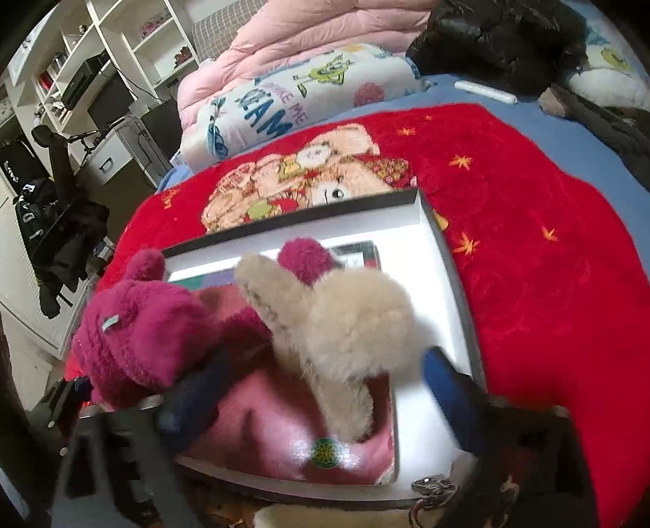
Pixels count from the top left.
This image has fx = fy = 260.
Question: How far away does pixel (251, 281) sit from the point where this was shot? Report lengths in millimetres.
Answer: 113 millimetres

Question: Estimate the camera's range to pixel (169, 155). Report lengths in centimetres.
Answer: 91.4 centimetres

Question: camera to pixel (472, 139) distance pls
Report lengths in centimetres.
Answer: 26.6 centimetres

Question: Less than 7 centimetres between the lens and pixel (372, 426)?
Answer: no

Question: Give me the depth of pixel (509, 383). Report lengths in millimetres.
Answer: 109 millimetres

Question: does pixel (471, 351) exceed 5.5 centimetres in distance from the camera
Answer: yes

